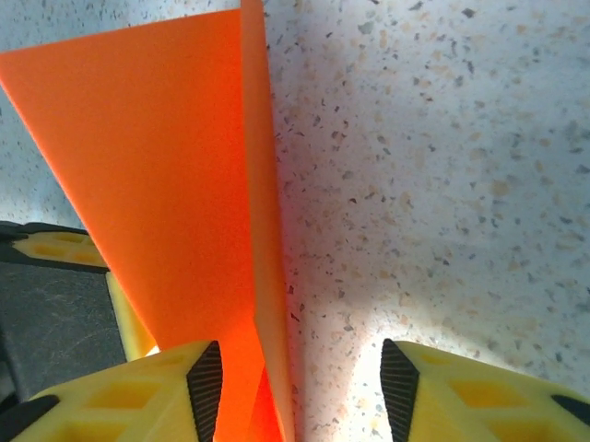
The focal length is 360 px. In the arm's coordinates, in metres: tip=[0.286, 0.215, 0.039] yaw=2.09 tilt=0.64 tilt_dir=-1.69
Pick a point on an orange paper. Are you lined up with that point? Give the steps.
Orange paper: pixel (148, 119)
Spot straight below the gripper: (349, 320)
Error right in the picture: about -0.028 m
Error up in the picture: about 0.060 m
Picture right, in the arm's axes = (cos(yaw), sin(yaw)) = (cos(2.09), sin(2.09)) = (-0.496, 0.868)
Picture up, in the arm's axes = (-sin(yaw), cos(yaw)) = (-0.868, -0.496)
Move = error right * picture right + error up * picture up = -0.028 * (-0.496, 0.868) + 0.060 * (-0.868, -0.496) = (-0.038, -0.054) m
Target = tip + move = (0.286, 0.215) + (-0.038, -0.054) = (0.248, 0.161) m
Length of the move = sqrt((-0.038)^2 + (-0.054)^2) = 0.066 m
Lined up (within 0.02 m)? 0.066 >= 0.02, so no
